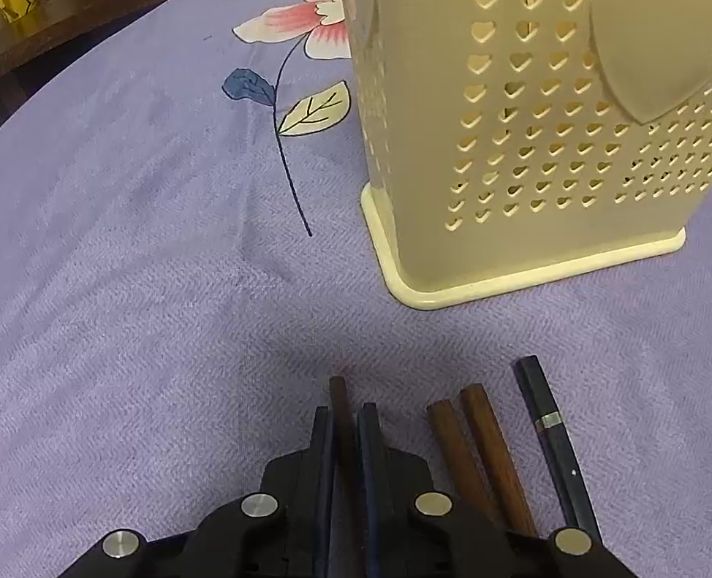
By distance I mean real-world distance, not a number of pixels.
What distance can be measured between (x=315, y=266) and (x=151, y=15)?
348 millimetres

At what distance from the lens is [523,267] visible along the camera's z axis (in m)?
0.142

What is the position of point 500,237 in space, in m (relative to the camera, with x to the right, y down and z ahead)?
(0.042, -0.015, 0.126)

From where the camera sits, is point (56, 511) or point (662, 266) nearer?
point (56, 511)

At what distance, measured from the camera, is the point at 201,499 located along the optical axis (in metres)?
0.115

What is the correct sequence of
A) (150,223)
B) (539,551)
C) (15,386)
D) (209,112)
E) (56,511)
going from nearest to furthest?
(539,551) < (56,511) < (15,386) < (150,223) < (209,112)

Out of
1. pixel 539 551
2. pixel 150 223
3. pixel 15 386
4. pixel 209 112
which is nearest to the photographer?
pixel 539 551

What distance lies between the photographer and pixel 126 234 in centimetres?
17.4

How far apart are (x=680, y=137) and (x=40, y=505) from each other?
235mm

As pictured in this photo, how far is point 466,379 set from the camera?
0.131 metres

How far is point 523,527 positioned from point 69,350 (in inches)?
6.52

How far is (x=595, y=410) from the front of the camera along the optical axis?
0.400ft

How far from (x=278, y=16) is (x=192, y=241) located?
217 mm

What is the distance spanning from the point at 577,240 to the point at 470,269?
0.039 m

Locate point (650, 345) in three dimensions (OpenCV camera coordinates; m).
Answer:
(0.102, 0.019, 0.131)

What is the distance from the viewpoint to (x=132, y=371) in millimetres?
139

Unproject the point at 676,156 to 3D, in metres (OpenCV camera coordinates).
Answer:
(0.099, -0.042, 0.108)

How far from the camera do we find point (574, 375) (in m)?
0.129

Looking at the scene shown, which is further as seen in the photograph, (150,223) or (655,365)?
(150,223)

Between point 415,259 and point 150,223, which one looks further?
point 150,223

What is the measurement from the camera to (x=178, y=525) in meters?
0.111

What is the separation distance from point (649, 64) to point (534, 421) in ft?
0.332

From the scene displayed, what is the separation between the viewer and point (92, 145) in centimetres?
21.8
